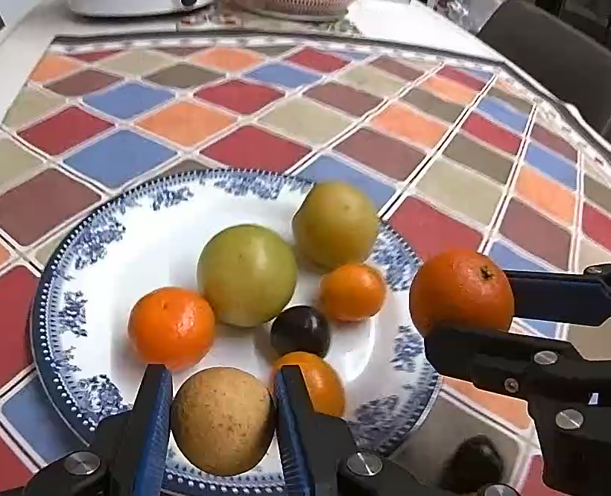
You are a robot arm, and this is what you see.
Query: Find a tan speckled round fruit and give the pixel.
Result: (222, 420)
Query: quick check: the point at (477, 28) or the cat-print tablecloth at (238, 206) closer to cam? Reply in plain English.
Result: I don't see the cat-print tablecloth anywhere in the frame.
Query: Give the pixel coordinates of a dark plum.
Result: (300, 331)
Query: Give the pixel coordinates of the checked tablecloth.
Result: (213, 143)
